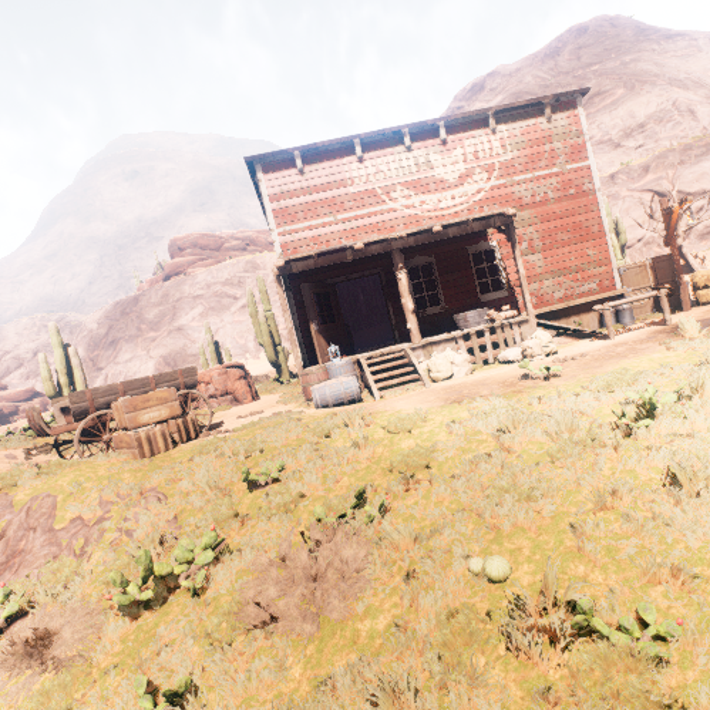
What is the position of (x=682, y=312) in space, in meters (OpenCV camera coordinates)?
(9.65, -1.26, 13.48)

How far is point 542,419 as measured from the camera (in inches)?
253

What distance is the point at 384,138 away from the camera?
13.5 metres

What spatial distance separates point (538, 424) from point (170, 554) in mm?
5217

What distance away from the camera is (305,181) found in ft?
43.7

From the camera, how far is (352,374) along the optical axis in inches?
418

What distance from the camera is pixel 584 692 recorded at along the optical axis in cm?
295

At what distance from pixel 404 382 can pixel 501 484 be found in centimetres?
650

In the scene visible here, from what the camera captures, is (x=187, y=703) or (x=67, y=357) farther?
(x=67, y=357)

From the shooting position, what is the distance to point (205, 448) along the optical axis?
801 centimetres

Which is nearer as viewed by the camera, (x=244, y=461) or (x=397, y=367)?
(x=244, y=461)

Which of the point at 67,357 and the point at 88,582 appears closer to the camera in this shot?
the point at 88,582

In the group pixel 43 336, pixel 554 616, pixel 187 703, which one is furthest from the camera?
pixel 43 336

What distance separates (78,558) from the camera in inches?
243

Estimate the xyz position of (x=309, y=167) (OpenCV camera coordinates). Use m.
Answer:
(-1.32, -5.46, 13.32)

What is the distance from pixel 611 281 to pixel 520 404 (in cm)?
939

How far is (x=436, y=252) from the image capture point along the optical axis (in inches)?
538

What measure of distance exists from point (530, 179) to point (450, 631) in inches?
534

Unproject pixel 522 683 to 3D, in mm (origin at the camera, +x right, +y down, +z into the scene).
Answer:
(1153, 2256, 3099)

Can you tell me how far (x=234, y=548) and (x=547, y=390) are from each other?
541 cm

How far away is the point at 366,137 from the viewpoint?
1344 centimetres

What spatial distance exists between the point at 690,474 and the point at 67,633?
249 inches

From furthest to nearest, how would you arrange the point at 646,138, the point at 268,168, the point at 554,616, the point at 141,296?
1. the point at 141,296
2. the point at 646,138
3. the point at 268,168
4. the point at 554,616
